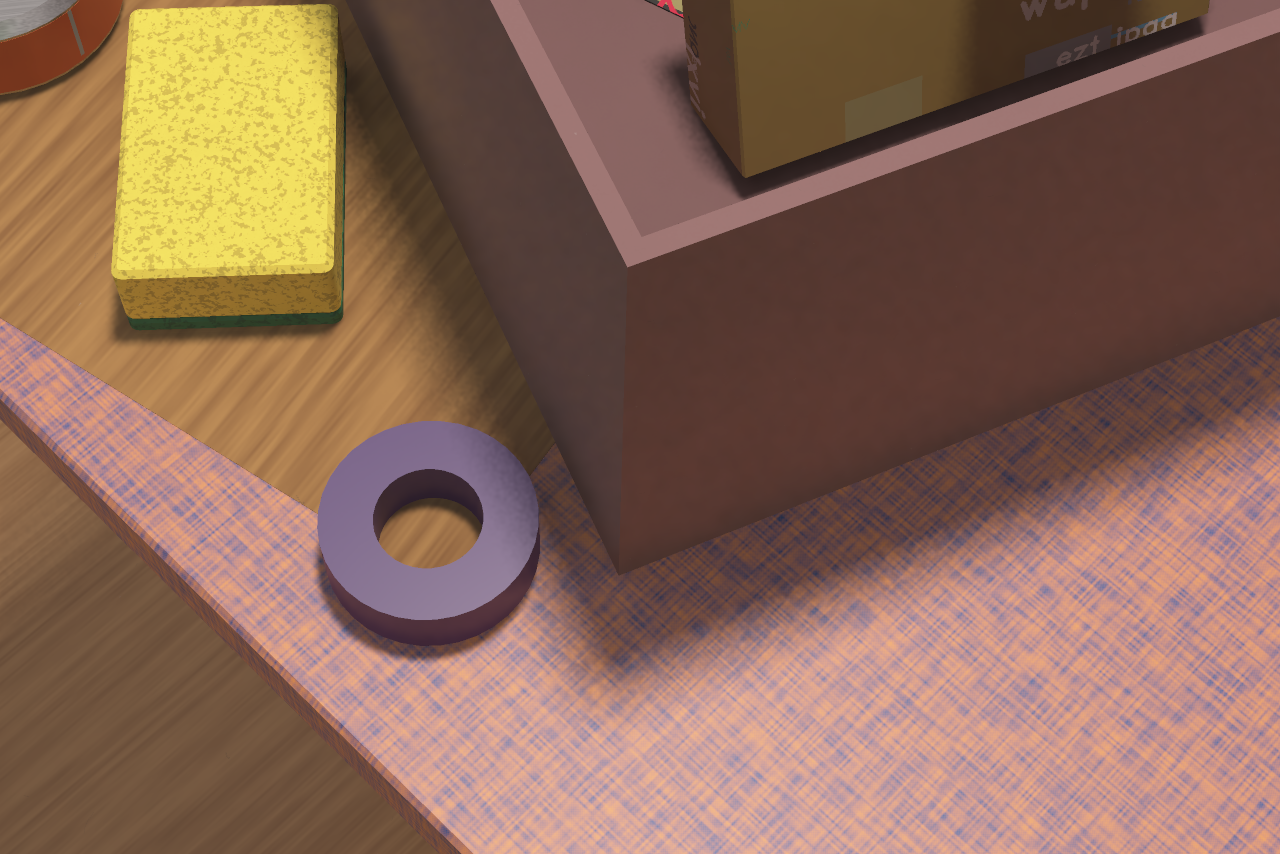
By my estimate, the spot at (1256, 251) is sixty-five centimetres from the camera.
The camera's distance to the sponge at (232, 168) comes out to sixty-eight centimetres.
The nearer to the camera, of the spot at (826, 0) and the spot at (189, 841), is the spot at (826, 0).
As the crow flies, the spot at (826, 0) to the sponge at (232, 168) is nineteen centimetres.
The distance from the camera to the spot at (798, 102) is sixty-nine centimetres.
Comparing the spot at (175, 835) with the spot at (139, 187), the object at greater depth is the spot at (175, 835).
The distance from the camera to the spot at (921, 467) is sixty-seven centimetres.
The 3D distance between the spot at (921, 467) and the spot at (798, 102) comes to twelve centimetres.
